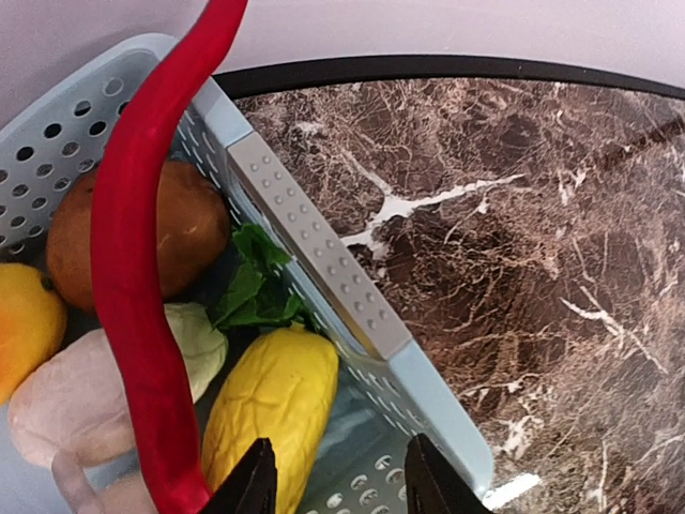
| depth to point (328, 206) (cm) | 19.6 |
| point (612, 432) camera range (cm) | 20.6 |
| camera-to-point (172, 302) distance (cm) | 15.2 |
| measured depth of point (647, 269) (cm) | 23.6 |
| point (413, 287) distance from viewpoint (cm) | 19.6 |
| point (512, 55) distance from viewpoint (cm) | 25.9 |
